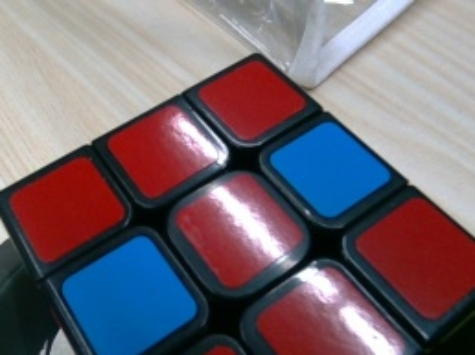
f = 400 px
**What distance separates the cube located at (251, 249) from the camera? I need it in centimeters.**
About 6.2cm

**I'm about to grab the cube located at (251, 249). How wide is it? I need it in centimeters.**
About 1.8cm

